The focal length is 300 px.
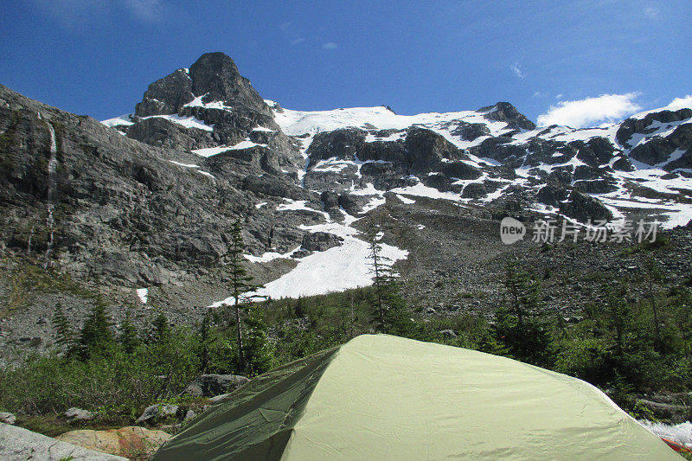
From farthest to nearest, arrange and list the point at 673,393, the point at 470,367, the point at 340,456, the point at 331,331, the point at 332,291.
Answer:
the point at 332,291 → the point at 331,331 → the point at 673,393 → the point at 470,367 → the point at 340,456

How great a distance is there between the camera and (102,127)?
5244 centimetres

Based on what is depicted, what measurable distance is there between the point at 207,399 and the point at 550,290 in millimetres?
21426

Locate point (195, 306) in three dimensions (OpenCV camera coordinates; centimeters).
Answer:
(-1855, 936, 3709)

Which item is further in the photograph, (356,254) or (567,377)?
(356,254)

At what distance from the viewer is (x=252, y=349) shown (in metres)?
12.2

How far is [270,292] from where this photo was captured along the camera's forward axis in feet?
136

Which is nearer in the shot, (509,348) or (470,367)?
(470,367)

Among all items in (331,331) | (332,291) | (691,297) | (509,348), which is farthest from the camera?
(332,291)

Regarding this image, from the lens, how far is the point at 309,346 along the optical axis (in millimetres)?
14344

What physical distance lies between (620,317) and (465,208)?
6718cm

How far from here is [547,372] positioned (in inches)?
185

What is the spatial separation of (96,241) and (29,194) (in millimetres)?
10581

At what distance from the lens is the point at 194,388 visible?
8.58 m

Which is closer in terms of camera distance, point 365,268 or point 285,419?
point 285,419

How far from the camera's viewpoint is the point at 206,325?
45.6 feet

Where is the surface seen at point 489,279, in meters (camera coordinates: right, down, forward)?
(13.00, 4.48, 27.41)

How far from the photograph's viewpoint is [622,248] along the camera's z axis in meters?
23.0

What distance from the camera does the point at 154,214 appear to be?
47.4 meters

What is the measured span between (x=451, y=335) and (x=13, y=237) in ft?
162

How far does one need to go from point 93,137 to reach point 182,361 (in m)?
57.7

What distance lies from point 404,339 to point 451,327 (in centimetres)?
1398

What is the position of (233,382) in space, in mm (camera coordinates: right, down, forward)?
(-3366, 4540, 9000)
